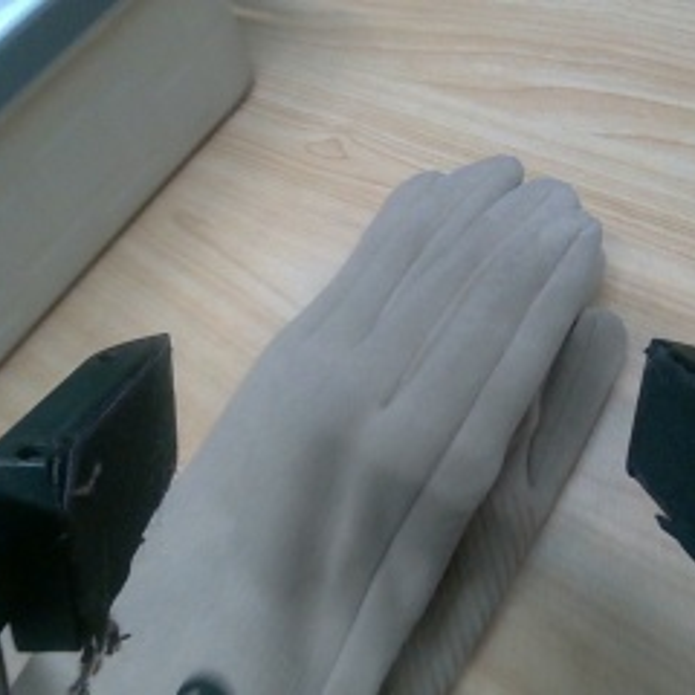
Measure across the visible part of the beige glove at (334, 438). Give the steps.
Real size ≈ 7.0 cm
Edge pixels: (240, 387), (471, 514)
Apparent size = √((471 - 240)² + (514 - 387)²) = 264 px
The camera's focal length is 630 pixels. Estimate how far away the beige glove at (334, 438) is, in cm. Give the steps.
Distance = focal length × real size / apparent size = 630 × 7.0 / 264 = 16.7 cm
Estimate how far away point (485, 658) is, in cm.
15.5
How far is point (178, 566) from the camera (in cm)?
15.4
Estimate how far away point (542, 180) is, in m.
0.193
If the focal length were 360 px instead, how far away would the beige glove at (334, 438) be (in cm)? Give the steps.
Distance = focal length × real size / apparent size = 360 × 7.0 / 264 = 9.5 cm
